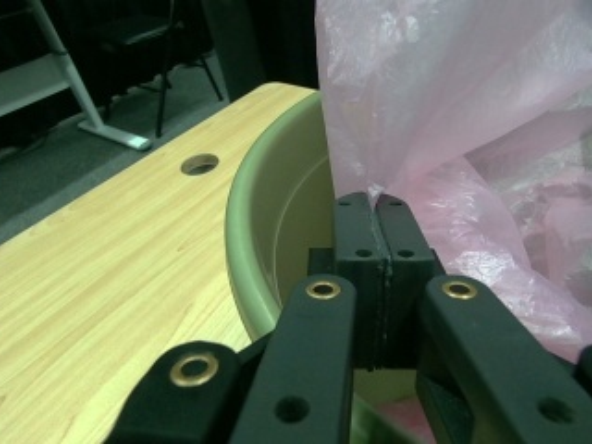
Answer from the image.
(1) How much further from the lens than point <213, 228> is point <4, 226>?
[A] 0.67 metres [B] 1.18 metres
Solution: B
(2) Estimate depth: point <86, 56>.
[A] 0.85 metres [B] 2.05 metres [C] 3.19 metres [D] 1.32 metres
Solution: B
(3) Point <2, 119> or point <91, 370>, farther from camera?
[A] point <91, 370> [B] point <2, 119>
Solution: B
